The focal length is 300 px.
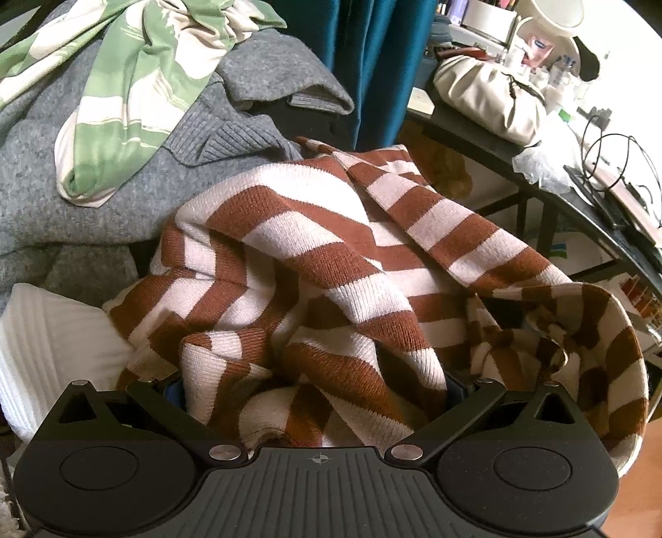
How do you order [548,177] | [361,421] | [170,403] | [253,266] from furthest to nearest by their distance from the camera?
[548,177]
[253,266]
[361,421]
[170,403]

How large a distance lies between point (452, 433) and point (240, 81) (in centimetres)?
22.3

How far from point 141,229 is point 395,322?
143 millimetres

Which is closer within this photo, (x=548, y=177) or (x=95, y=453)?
(x=95, y=453)

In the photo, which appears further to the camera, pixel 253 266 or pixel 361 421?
pixel 253 266

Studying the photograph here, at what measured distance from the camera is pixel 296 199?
0.122 metres

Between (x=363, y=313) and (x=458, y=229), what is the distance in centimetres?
8.3

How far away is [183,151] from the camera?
0.167 metres

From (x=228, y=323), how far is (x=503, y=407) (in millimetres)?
127

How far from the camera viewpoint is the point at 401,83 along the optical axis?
316 millimetres

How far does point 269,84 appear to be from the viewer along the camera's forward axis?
7.56 inches

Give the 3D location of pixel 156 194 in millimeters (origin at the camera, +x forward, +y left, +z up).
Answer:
(159, 92, 56)

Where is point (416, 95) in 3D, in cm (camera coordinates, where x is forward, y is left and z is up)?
(38.2, -15.3, 29.1)

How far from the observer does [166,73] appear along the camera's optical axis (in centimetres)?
13.1

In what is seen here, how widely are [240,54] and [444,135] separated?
1.015 ft

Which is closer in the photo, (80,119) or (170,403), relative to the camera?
(170,403)

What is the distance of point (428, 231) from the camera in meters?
0.160

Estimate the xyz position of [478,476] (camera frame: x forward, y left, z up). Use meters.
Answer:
(0.045, -0.031, -0.035)

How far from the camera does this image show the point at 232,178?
12.1 cm

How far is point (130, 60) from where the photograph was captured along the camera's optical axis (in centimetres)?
11.6

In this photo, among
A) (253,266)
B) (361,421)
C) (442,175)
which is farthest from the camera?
(442,175)

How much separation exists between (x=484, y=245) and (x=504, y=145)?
365 mm

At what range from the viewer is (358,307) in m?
0.112
